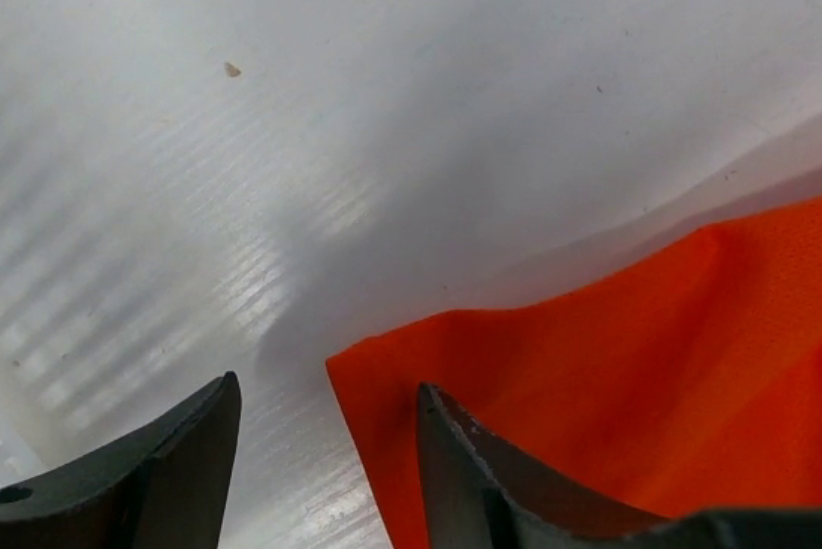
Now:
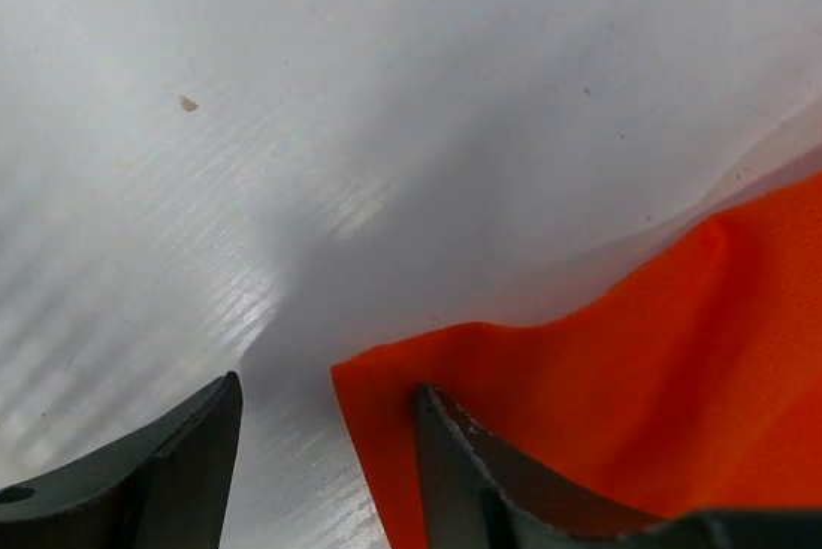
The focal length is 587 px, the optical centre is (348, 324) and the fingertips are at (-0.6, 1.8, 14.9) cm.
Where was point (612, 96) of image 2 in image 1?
[620, 96]
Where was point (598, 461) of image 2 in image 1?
[571, 442]
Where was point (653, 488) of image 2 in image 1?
[623, 470]
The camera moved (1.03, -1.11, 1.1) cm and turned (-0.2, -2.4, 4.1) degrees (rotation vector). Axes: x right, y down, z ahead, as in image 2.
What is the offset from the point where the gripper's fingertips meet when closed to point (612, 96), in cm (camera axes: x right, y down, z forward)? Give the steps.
Same point in image 1: (620, 96)
Lens distortion: small
With the camera's turn undone = (620, 96) rotated by (0.2, 2.4, -4.1) degrees = (633, 69)
Parallax in y = 69 - 96 = -27 px
Pixels from centre = 69 - 324 = -255 px
Depth = (focal length · move down - pixels from centre · move ahead) / parallax = (587 · (-1.11) - (-255) · 1.1) / (-27) = (-651.57 - (-280.5)) / (-27) = -371.07 / (-27) = 13.7 cm
Right of the camera = (x - centre x) · depth / focal length = (612 - 348) · 13.7 / 587 = 6.2 cm
Down from the camera = (y - centre y) · depth / focal length = (96 - 324) · 13.7 / 587 = -5.3 cm
From the fingertips = (right, down, depth) - fingertips = (6.2, -5.3, 13.7) - (-0.6, 1.8, 14.9) = (6.8, -7.1, -1.2) cm
Between the fingers? no
